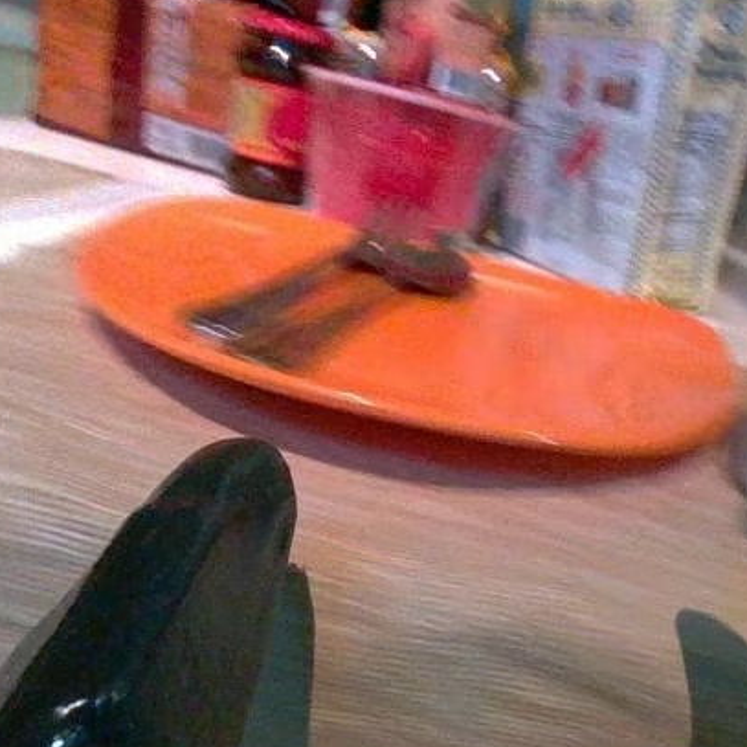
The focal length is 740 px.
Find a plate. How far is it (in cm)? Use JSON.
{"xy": [175, 254], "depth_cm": 24.6}
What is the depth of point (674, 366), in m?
0.25
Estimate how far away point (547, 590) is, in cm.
12.9
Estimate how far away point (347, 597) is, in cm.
12.0
